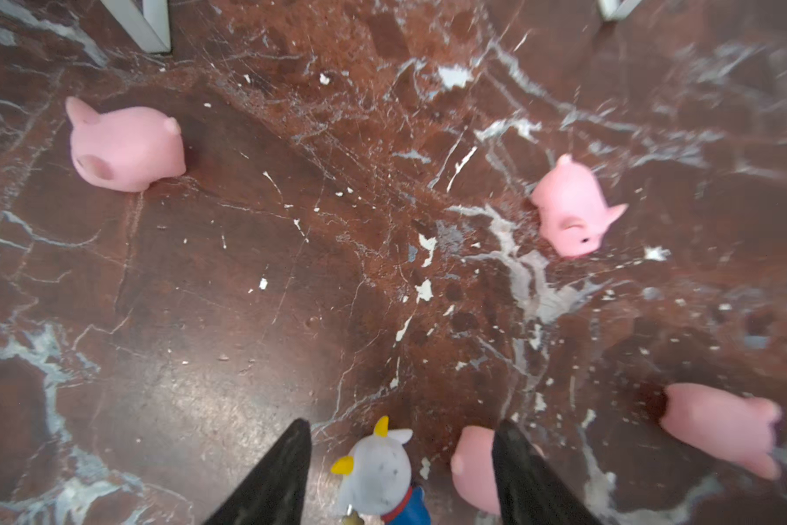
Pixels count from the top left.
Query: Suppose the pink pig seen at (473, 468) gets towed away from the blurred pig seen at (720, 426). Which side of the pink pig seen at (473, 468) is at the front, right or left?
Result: left
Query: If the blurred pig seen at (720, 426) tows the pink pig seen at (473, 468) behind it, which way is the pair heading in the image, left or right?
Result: right
